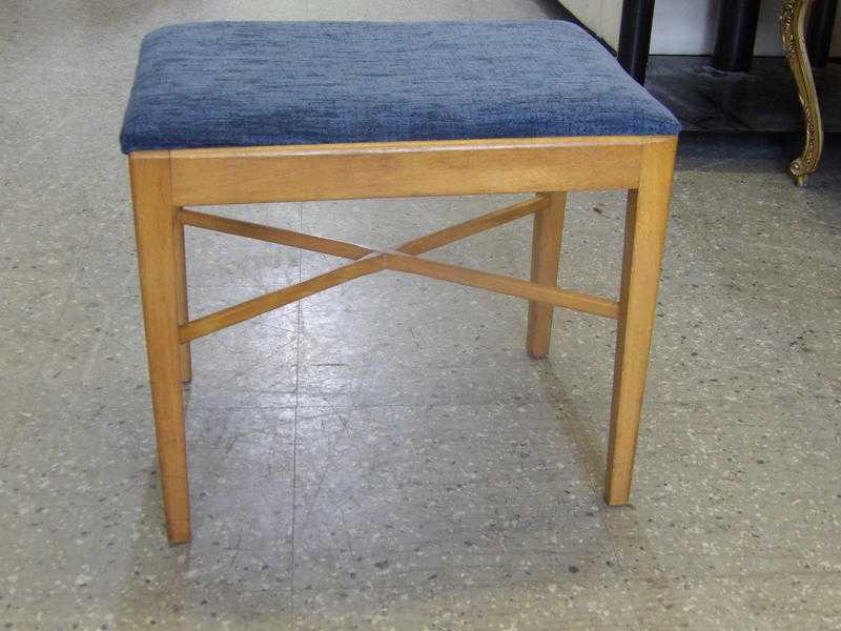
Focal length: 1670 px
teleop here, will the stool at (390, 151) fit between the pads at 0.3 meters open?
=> No.
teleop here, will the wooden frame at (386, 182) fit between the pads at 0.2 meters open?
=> No.
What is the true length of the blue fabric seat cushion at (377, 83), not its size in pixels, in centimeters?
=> 48.6 centimeters.
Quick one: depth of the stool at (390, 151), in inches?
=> 60.6 inches.
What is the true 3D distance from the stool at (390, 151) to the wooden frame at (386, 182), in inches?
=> 1.2 inches.
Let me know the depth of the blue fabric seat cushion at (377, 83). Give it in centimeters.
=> 159.7 centimeters.
